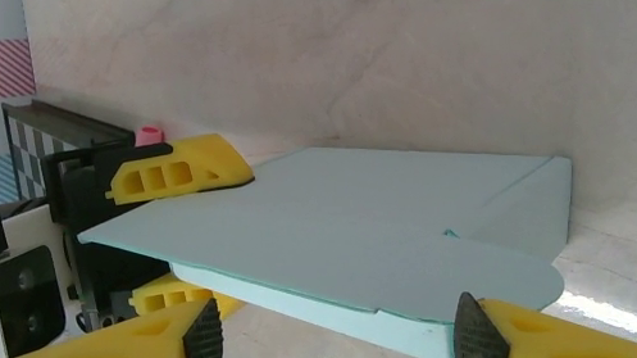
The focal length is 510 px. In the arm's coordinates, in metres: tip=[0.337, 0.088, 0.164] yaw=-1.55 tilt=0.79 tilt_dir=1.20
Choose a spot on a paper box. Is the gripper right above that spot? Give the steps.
Paper box: at (363, 213)
Spot straight below the gripper: (484, 237)
Offset right in the image ≈ -0.051 m
Offset up in the image ≈ -0.009 m (as if seen from straight overhead; perspective puts the point's pixel above the landing spot)
Image right, in the arm's axes = (cos(yaw), sin(yaw)) = (cos(-1.55), sin(-1.55)) = (0.021, -1.000)
Image up, in the arm's axes = (-sin(yaw), cos(yaw)) = (1.000, 0.021)
Move = offset right × image right + offset up × image up = -0.051 × (0.021, -1.000) + (-0.009) × (1.000, 0.021) = (-0.010, 0.051) m
Goal = tip + move = (0.337, 0.088) + (-0.010, 0.051) = (0.327, 0.139) m
Distance to move = √((-0.010)² + 0.051²) = 0.052 m
Lined up (within 0.02 m)? 0.052 ≥ 0.02, so no
